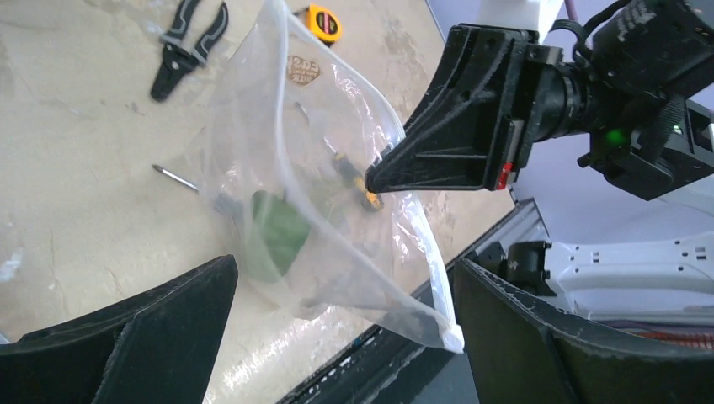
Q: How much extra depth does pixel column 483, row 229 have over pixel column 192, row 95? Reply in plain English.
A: About 28.0 centimeters.
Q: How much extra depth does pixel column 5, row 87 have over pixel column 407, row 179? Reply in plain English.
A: About 9.8 centimeters.
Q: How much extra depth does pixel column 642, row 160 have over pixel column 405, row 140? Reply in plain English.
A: About 3.5 centimeters.
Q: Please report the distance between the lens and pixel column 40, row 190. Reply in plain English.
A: Roughly 33.6 centimeters.
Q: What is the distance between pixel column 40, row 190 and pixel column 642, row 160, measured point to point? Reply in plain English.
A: That's roughly 51.4 centimeters.
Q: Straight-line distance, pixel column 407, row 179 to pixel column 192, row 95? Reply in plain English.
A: Roughly 33.1 centimeters in a straight line.
